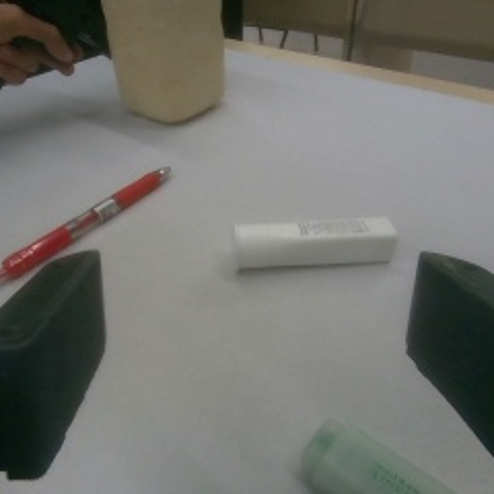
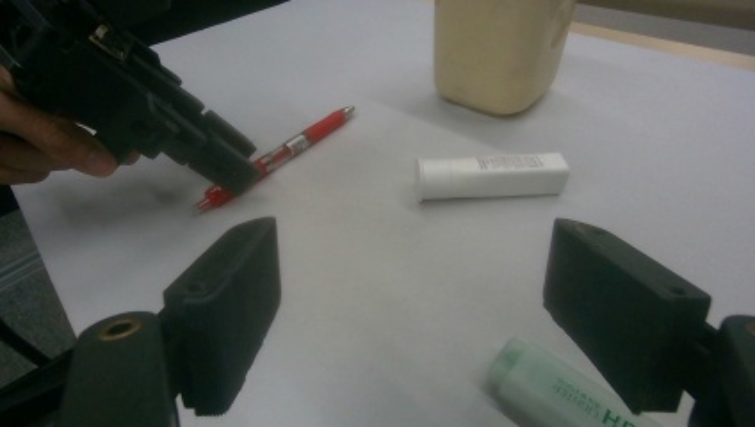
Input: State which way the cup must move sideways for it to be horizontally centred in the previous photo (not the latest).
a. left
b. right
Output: b. right
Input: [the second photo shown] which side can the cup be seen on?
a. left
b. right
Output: b. right
